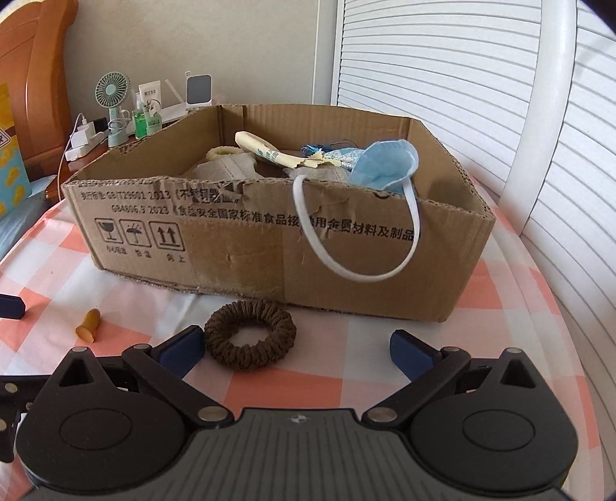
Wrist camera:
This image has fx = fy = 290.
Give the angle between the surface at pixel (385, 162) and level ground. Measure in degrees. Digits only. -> 61
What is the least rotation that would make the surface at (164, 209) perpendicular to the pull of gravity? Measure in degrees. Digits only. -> 87
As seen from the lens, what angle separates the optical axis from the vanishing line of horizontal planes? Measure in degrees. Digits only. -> 41
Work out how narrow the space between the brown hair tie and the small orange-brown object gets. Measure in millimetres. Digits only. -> 76
